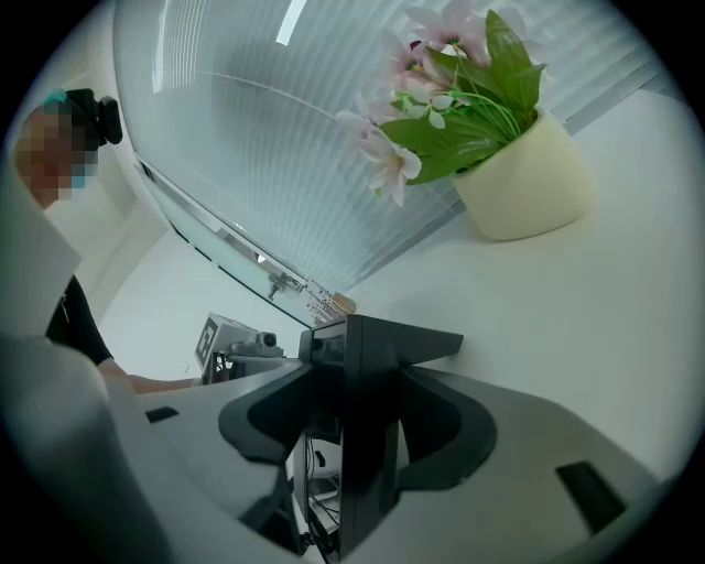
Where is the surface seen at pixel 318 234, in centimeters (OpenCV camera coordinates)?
(-9.9, -13.2, 46.1)

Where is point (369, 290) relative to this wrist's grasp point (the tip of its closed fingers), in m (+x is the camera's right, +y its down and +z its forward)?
(0.047, -0.028, 0.304)

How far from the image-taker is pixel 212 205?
538 millimetres

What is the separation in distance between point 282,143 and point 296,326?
59.39 inches

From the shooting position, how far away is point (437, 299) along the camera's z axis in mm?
192

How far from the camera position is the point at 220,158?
336mm

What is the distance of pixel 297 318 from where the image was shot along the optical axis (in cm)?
152.6

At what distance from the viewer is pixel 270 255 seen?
0.653m

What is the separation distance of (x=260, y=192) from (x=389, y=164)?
17.26 inches

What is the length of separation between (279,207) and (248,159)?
6.06 inches

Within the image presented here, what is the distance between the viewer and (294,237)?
51.5 cm

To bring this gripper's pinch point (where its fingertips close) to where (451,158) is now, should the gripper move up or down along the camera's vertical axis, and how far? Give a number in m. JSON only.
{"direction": "up", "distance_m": 0.148}

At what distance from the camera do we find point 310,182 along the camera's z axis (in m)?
0.330

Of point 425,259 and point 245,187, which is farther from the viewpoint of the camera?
point 245,187

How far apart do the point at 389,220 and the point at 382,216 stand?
1.7cm

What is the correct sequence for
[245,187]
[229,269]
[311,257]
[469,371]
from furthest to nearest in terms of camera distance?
[229,269] > [311,257] > [245,187] > [469,371]

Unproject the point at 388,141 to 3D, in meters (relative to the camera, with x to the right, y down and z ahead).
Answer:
(0.024, -0.097, 0.096)

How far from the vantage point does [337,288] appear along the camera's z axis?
2.190 feet

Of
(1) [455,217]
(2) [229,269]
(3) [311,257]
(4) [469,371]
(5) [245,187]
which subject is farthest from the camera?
(2) [229,269]

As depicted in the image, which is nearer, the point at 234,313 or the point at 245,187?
the point at 245,187

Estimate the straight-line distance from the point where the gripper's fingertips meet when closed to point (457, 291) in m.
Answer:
0.145

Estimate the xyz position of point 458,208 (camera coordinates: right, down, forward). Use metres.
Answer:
(0.180, -0.122, 0.243)

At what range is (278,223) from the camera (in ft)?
1.598

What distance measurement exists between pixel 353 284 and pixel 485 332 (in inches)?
19.08

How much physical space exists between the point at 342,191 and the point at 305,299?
278 mm

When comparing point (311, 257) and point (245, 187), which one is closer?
point (245, 187)

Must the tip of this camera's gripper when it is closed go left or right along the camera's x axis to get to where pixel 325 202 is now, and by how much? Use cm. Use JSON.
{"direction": "left", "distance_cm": 5.8}
